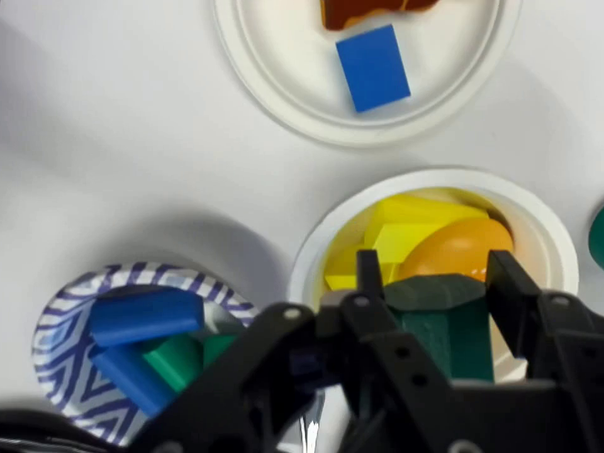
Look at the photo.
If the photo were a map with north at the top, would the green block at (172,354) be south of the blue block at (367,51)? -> yes
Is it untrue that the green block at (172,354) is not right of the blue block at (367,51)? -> no
